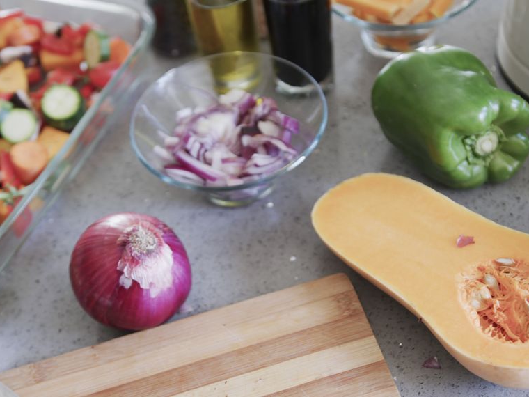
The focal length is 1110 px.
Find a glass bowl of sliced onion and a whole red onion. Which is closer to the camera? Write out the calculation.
Glass bowl of sliced onion: pixel (228, 125), depth ≈ 82.1 cm
Whole red onion: pixel (130, 271), depth ≈ 71.4 cm
Depths: 71.4 < 82.1
Closer: whole red onion
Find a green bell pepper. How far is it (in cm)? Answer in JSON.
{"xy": [452, 117], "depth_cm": 75.8}
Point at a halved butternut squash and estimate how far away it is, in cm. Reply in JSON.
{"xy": [467, 282], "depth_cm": 70.7}
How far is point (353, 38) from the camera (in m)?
0.949
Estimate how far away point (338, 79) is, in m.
0.911
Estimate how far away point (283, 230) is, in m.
0.810
